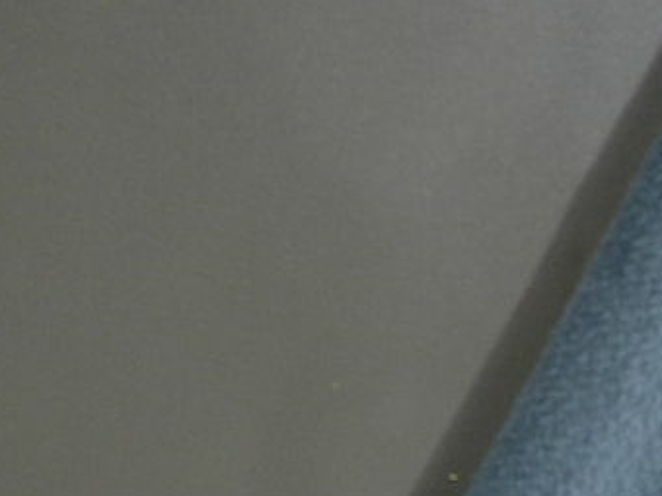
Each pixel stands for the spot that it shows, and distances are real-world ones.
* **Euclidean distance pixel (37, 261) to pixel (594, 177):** 0.091 meters.
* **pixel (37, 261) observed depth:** 0.145 meters.
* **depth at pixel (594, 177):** 0.152 meters.
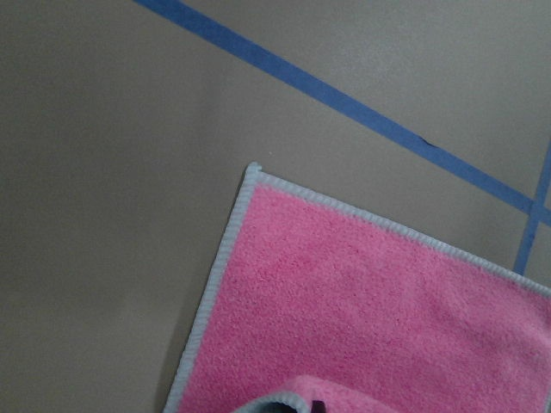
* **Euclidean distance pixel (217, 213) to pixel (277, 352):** 0.077 meters.
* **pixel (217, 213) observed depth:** 0.193 meters.
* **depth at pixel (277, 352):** 0.202 meters.
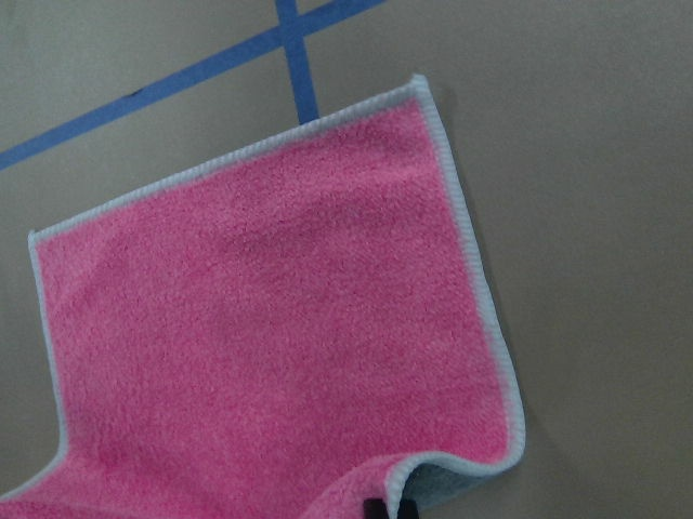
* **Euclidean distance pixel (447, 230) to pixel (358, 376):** 0.072 meters.
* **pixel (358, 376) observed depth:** 0.213 meters.
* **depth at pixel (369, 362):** 0.211 meters.
